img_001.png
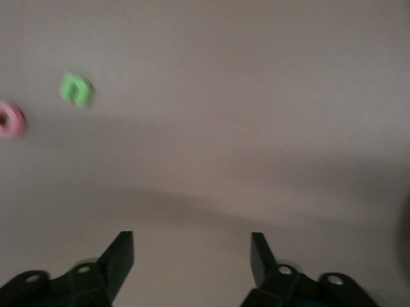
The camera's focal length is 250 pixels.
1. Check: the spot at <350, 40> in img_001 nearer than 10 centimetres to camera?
No
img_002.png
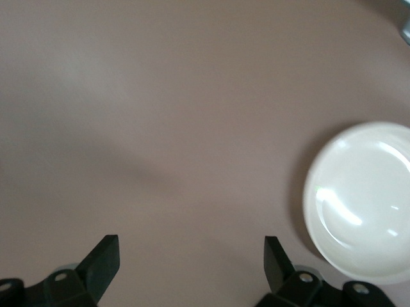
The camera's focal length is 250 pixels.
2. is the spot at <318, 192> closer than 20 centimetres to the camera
No
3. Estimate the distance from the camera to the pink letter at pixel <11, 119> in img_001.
Approx. 24.2 centimetres
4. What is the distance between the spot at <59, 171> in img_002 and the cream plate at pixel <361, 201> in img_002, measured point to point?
Approx. 38.4 centimetres
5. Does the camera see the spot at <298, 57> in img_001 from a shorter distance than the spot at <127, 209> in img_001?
Yes
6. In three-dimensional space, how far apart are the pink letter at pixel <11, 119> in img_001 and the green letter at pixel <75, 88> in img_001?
Approx. 7.2 centimetres
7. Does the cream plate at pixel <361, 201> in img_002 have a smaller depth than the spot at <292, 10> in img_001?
No
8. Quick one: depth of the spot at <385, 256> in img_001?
Approx. 24.1 centimetres
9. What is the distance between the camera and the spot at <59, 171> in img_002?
Approx. 30.9 centimetres
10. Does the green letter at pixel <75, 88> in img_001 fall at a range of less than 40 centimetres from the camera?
Yes
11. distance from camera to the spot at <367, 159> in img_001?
Approx. 22.8 centimetres
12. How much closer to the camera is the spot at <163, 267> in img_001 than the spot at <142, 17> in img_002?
5.0 centimetres
